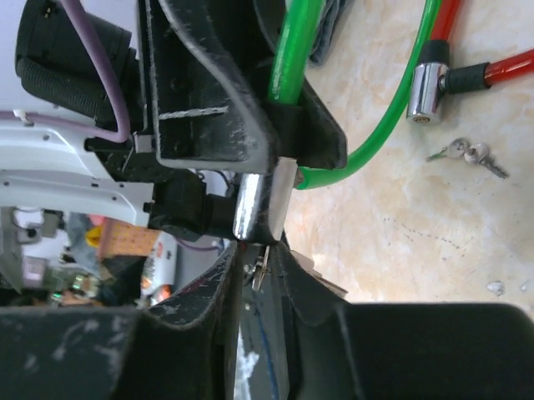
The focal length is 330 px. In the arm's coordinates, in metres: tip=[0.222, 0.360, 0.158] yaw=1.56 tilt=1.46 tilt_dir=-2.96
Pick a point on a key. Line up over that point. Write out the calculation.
Key: at (259, 265)
Spot straight below the gripper: (260, 247)
Offset right in the picture ≈ -0.005 m
Offset up in the picture ≈ -0.007 m
Picture right, in the arm's axes = (cos(yaw), sin(yaw)) = (cos(1.56), sin(1.56)) = (0.011, 1.000)
Picture up, in the arm's axes = (-sin(yaw), cos(yaw)) = (-1.000, 0.011)
Move = offset right × picture right + offset up × picture up = -0.005 × (0.011, 1.000) + (-0.007) × (-1.000, 0.011) = (0.007, -0.005) m
Target = tip + move = (0.222, 0.360) + (0.007, -0.005) = (0.229, 0.355) m
Distance to move = √(0.007² + (-0.005)²) = 0.009 m
Lined up before moving (within 0.02 m)? 0.009 < 0.02, so yes
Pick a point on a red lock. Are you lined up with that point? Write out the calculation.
Red lock: at (466, 74)
Spot straight below the gripper: (260, 247)
Offset right in the picture ≈ 0.062 m
Offset up in the picture ≈ 0.124 m
Picture right, in the arm's axes = (cos(yaw), sin(yaw)) = (cos(1.56), sin(1.56)) = (0.011, 1.000)
Picture up, in the arm's axes = (-sin(yaw), cos(yaw)) = (-1.000, 0.011)
Move = offset right × picture right + offset up × picture up = 0.062 × (0.011, 1.000) + 0.124 × (-1.000, 0.011) = (-0.123, 0.063) m
Target = tip + move = (0.222, 0.360) + (-0.123, 0.063) = (0.099, 0.423) m
Distance to move = √((-0.123)² + 0.063²) = 0.138 m
Lined up (within 0.02 m)? 0.138 ≥ 0.02, so no
